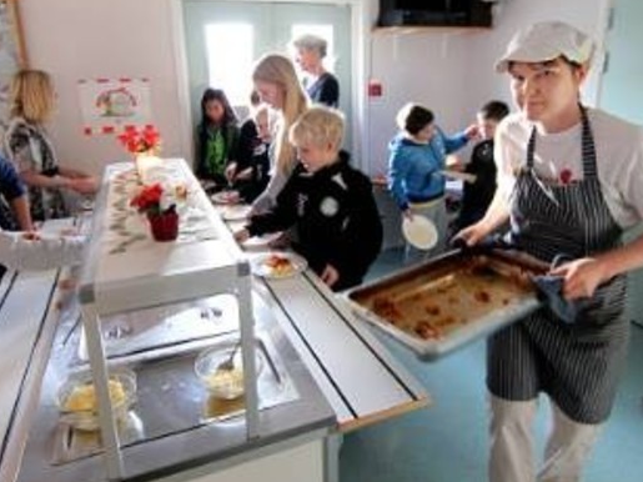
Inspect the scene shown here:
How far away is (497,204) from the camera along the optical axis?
5.55ft

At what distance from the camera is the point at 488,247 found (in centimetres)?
156

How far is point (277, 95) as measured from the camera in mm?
2210

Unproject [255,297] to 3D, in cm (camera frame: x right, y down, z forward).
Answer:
(-21, 18, 163)

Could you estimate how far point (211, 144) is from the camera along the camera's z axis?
3.58 meters

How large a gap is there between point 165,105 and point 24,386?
2640mm

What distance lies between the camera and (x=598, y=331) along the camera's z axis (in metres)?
1.44

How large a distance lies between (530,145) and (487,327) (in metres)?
0.58

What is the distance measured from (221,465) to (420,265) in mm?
799

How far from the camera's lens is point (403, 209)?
359 centimetres

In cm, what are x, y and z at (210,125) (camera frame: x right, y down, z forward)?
(-78, -80, 359)

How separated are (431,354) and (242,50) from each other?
3.32m

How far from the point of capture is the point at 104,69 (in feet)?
10.8

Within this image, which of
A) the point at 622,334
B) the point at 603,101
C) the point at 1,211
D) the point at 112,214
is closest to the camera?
the point at 112,214

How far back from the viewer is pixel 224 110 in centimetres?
359

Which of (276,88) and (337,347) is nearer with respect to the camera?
(337,347)

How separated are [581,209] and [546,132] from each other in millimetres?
219

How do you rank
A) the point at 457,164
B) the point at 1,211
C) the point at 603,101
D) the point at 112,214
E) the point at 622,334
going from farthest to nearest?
the point at 457,164 → the point at 603,101 → the point at 1,211 → the point at 622,334 → the point at 112,214

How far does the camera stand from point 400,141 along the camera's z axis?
11.3 ft

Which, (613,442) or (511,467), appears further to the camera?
(613,442)

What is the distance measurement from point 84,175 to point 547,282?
2968 mm

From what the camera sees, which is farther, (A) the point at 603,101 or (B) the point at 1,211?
(A) the point at 603,101

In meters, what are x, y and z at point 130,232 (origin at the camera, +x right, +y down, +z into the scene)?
(-0.40, -0.02, 1.07)
